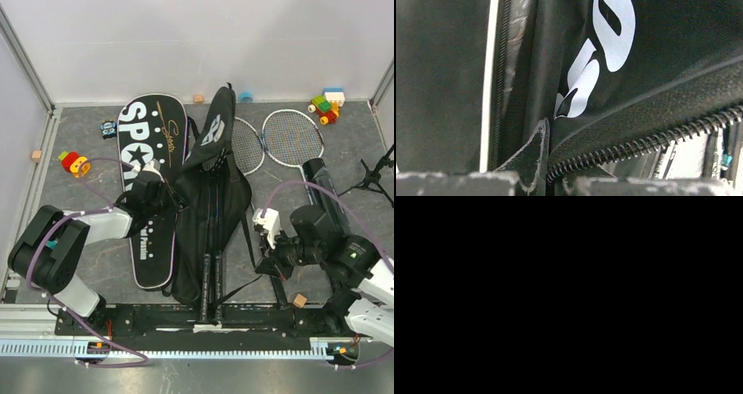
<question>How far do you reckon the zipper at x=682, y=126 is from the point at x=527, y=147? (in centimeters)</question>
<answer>5.7</answer>
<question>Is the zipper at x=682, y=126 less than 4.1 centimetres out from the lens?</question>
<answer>No.</answer>
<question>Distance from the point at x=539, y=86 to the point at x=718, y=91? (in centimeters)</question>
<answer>11.3</answer>
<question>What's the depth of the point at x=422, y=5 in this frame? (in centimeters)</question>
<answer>12.2</answer>
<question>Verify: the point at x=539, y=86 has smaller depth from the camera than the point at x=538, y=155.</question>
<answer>No.</answer>
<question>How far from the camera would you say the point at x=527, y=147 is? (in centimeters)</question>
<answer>10.4</answer>
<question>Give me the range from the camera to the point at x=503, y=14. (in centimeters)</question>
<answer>15.1</answer>
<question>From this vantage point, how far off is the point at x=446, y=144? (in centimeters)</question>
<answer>14.9</answer>
